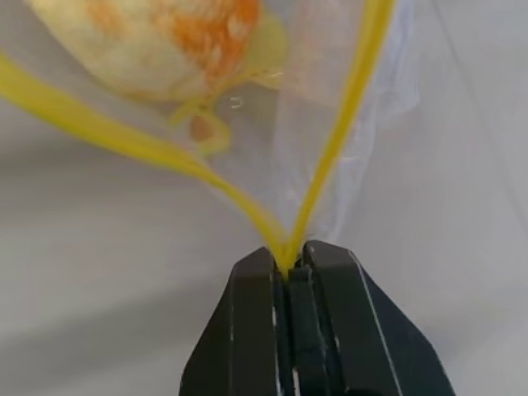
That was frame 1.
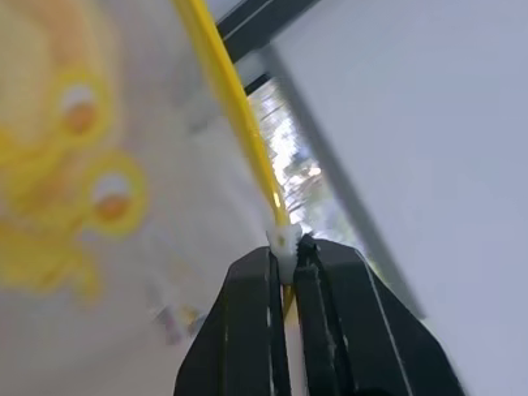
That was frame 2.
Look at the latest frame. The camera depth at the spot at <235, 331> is 0.071 m.
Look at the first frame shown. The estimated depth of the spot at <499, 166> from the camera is 0.231 m.
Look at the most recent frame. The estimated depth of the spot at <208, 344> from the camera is 0.072 m.
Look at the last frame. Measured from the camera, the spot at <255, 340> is 0.069 m away.
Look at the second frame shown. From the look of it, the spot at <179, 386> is 0.068 m from the camera.
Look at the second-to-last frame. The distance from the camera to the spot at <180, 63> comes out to 0.123 m.
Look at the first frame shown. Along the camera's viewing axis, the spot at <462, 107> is 0.229 m out.
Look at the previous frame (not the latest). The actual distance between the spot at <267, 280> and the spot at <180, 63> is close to 0.067 m.
